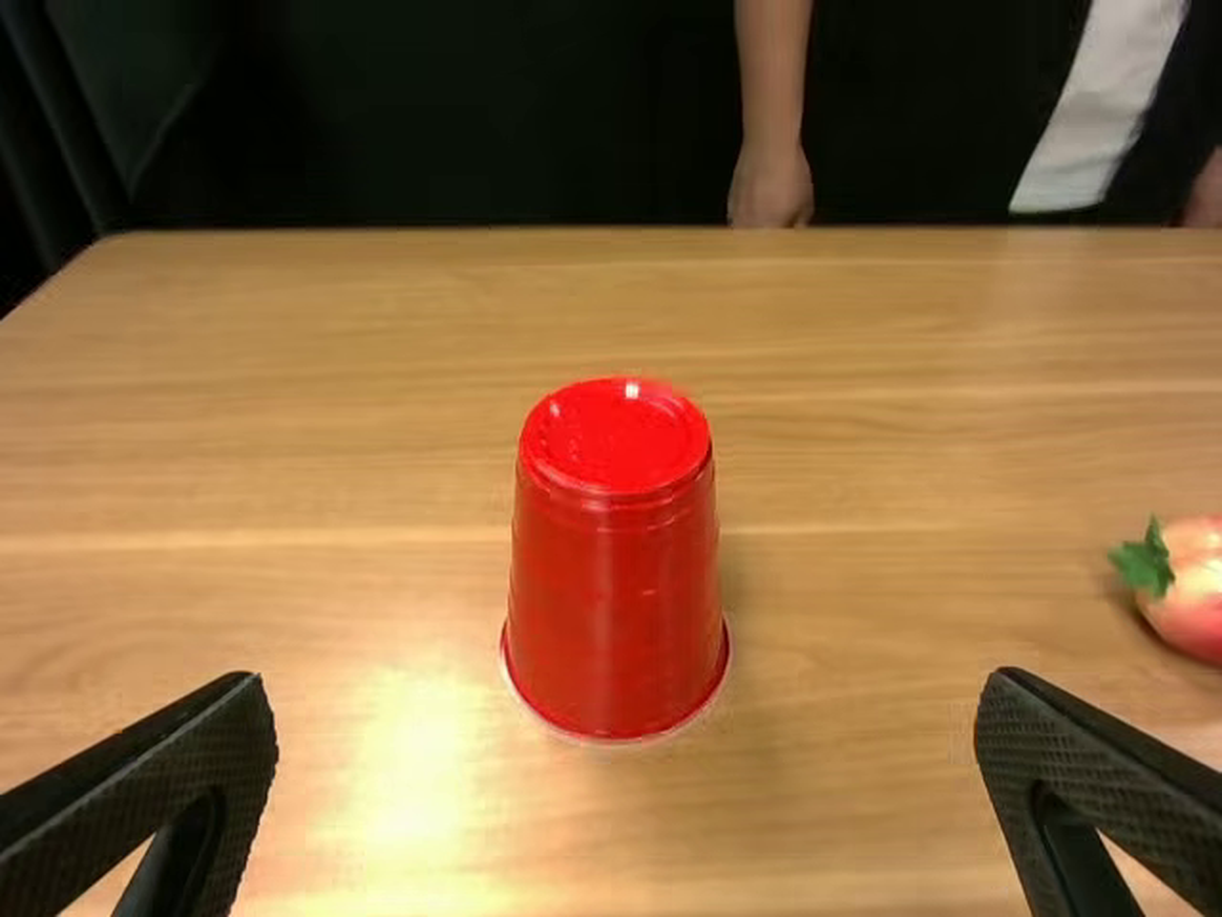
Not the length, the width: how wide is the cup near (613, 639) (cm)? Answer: 7.1 cm
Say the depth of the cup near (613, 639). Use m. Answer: 0.251 m
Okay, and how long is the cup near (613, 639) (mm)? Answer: 133 mm
